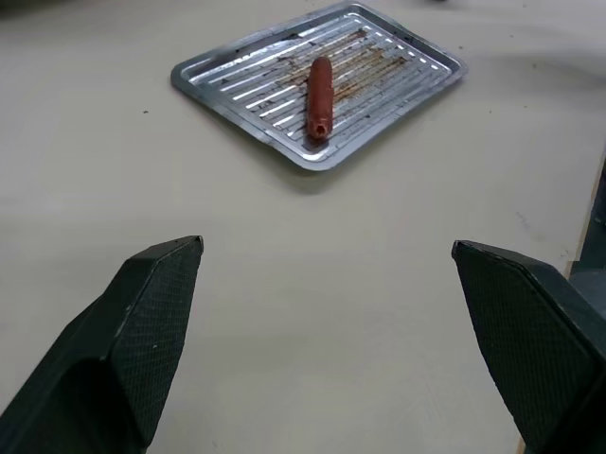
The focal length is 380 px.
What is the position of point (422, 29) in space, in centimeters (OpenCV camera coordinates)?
(12.0, -19.9, 37.0)

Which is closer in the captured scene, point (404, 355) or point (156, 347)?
point (156, 347)

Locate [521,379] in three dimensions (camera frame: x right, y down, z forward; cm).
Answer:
(4.2, 2.9, 7.1)

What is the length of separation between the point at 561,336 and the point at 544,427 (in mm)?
17

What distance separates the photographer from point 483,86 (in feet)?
1.063

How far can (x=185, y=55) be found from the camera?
0.275 m

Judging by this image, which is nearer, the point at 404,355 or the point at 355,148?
the point at 404,355

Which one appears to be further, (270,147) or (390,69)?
(390,69)

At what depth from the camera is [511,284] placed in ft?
0.244

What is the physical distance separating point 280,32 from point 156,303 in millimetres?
288

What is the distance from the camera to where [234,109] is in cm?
24.2

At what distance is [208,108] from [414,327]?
0.182 meters

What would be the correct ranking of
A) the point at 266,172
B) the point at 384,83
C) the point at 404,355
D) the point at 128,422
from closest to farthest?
the point at 128,422 < the point at 404,355 < the point at 266,172 < the point at 384,83

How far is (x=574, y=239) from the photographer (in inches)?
9.26

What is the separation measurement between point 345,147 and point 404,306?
107 mm

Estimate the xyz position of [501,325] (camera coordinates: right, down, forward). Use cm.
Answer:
(4.2, 2.0, 7.8)

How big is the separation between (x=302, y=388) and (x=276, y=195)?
0.345 ft

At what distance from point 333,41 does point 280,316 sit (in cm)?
25.3

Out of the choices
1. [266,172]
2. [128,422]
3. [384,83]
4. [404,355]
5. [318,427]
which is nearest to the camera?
[128,422]

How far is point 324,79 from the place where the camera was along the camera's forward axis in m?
0.264

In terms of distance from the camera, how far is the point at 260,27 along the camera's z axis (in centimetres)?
31.6

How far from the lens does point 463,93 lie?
0.311m

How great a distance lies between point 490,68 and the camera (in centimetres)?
34.6
